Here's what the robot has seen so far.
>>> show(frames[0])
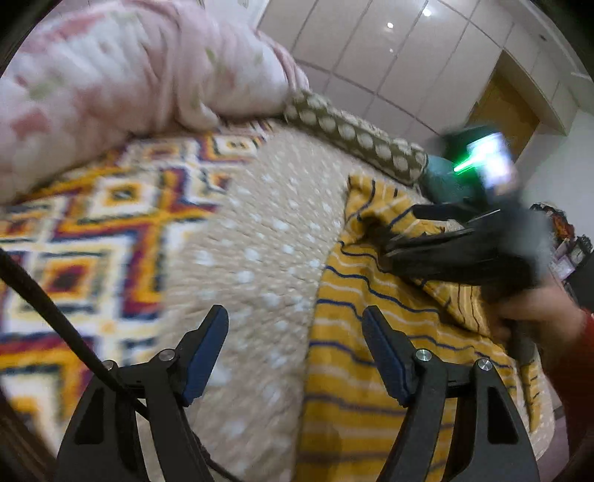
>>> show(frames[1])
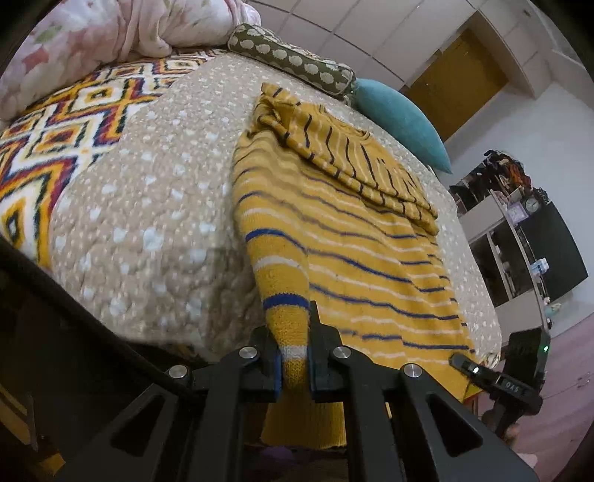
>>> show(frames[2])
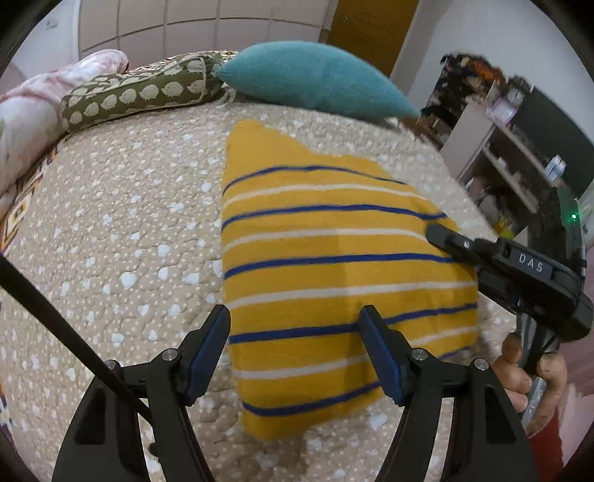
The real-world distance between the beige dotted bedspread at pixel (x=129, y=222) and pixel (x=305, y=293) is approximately 21.5 cm.
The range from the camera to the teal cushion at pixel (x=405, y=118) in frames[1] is 56.3 cm.
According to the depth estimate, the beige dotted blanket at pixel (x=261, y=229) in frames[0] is 24.0 cm from the camera.
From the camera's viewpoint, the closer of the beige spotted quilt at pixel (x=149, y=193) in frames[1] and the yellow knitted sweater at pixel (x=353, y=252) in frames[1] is the beige spotted quilt.
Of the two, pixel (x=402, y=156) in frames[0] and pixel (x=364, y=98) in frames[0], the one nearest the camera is pixel (x=402, y=156) in frames[0].
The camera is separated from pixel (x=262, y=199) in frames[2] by 17.6 cm.
